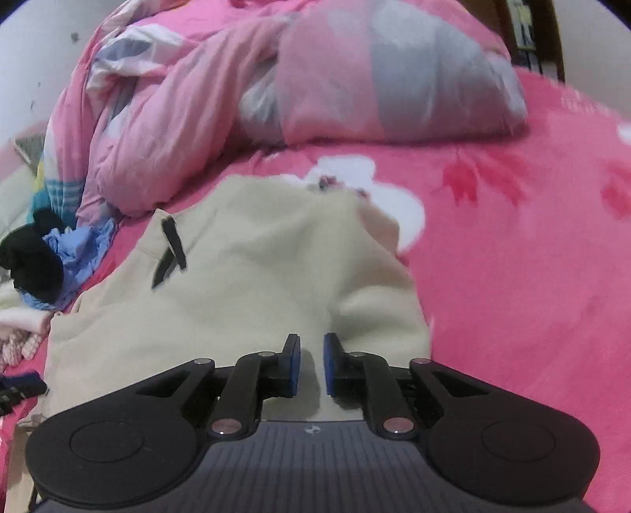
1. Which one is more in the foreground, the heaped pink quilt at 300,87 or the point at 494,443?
the point at 494,443
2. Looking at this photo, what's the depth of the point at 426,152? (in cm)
about 30.8 cm
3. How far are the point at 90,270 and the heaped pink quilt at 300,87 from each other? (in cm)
about 50.0 cm
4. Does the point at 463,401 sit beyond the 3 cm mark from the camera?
yes
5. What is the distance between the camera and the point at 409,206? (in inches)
about 10.0 in
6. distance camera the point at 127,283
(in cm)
about 30.6 cm
